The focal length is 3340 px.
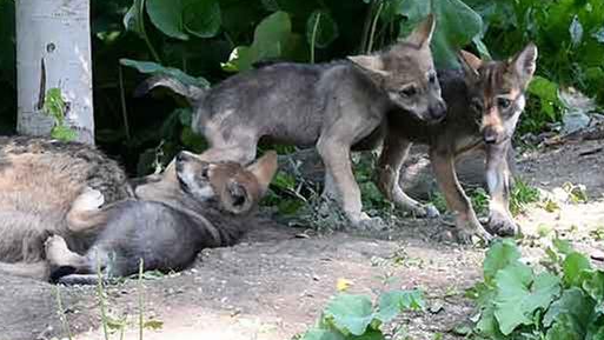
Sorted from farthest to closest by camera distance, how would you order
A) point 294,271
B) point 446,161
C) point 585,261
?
1. point 446,161
2. point 294,271
3. point 585,261

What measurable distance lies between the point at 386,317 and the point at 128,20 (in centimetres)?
838

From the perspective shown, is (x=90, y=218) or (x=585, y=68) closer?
(x=90, y=218)

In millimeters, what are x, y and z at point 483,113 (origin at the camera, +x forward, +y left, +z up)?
(15768, -856, 267)

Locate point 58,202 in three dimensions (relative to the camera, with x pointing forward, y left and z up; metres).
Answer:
(14.33, 1.04, -0.14)

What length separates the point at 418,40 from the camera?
653 inches

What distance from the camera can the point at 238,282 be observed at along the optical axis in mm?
12530

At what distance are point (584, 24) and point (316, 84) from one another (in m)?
4.22

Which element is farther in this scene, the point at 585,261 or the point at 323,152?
the point at 323,152

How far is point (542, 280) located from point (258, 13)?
877cm

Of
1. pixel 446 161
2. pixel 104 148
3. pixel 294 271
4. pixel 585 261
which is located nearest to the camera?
pixel 585 261

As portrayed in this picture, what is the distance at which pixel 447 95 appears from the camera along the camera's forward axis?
54.5ft

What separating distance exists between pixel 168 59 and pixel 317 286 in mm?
6602

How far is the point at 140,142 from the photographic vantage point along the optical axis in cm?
1907

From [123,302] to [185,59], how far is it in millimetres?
7151

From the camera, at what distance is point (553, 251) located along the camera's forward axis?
484 inches

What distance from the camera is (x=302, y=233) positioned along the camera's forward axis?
50.5 feet

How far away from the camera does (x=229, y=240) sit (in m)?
14.6

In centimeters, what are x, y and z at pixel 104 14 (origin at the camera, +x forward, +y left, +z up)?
(1881, 111, 87)

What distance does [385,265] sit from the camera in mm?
13340

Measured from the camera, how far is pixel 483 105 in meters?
15.8

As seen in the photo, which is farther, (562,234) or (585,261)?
(562,234)

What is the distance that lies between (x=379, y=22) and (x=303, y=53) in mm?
501
